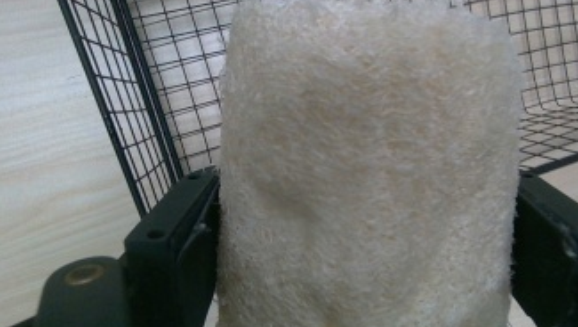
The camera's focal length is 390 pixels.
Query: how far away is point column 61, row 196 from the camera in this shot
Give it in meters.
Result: 0.215 m.
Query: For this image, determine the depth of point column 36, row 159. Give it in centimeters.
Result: 21.1 cm.
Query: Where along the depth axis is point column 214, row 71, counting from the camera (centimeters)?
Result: 21.9 cm.
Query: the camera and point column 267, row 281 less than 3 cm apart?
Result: Nope.
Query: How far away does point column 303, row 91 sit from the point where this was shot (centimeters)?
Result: 6.5 cm.
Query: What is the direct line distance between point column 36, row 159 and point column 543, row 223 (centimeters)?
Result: 22.9 cm.
